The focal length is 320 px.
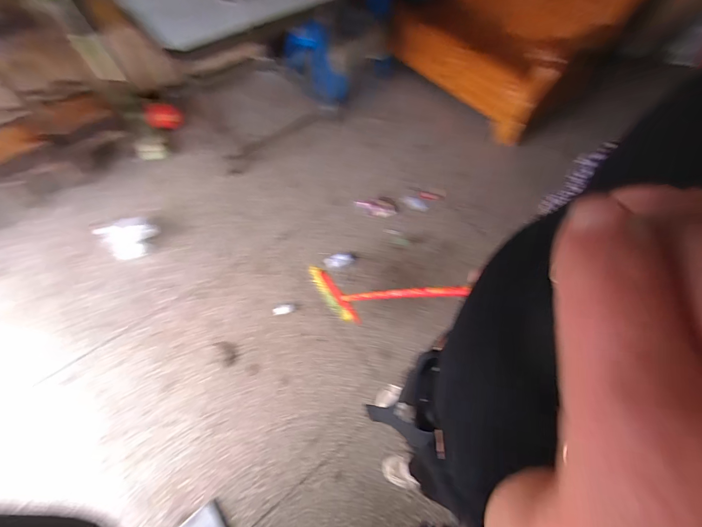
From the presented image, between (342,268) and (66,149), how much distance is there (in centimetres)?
172.3

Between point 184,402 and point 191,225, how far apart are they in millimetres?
919

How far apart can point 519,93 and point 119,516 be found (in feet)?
8.596

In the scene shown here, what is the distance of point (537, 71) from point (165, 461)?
2.517m

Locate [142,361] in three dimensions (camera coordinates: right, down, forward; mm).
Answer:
(-876, 413, 1329)

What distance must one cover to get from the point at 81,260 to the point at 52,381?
0.547 meters

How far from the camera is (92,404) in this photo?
4.138 ft

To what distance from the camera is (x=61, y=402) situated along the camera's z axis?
1.312m

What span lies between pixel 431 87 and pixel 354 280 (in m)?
1.518

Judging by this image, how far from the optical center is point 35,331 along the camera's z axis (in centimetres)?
145.0

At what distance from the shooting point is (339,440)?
3.874 feet

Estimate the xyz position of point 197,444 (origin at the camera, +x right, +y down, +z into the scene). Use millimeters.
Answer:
(-575, 679, 1187)

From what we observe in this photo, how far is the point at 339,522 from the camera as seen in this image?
3.484 ft

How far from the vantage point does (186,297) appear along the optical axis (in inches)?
58.48

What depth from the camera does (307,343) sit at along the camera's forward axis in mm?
1355

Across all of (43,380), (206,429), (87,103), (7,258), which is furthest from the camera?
(87,103)

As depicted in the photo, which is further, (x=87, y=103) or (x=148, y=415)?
(x=87, y=103)

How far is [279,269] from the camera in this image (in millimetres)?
1536

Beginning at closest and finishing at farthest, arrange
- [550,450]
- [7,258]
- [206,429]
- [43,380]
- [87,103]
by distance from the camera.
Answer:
[550,450] < [206,429] < [43,380] < [7,258] < [87,103]

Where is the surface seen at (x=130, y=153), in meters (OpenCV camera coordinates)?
(-1.335, -0.662, 1.914)

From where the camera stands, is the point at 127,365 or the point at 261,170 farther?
the point at 261,170

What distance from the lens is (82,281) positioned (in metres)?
1.507

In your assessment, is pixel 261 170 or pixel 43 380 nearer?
pixel 43 380
